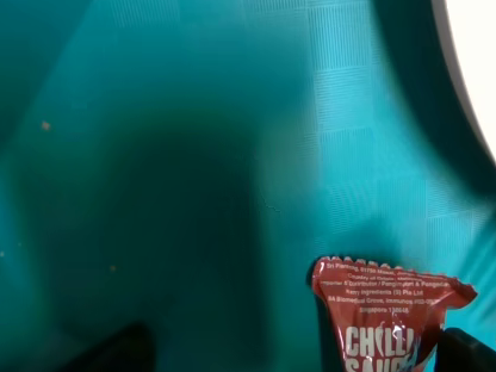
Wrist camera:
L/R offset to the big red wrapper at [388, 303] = 0.02 meters right
